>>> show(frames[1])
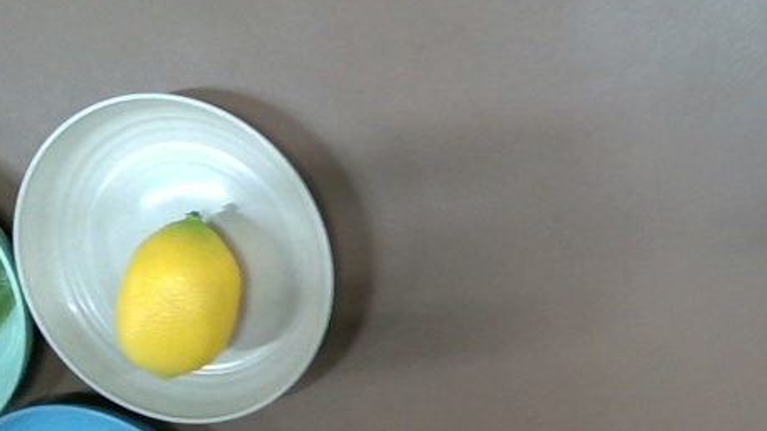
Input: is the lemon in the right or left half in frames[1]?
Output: left
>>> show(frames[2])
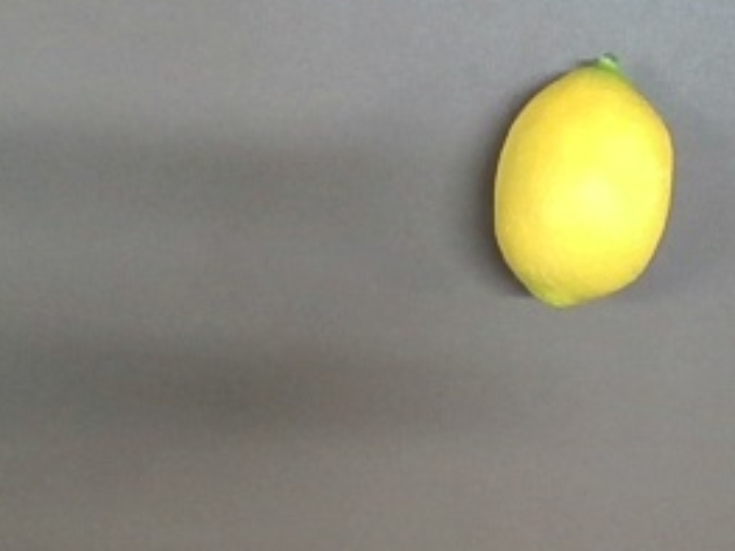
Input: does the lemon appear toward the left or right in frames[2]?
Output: right
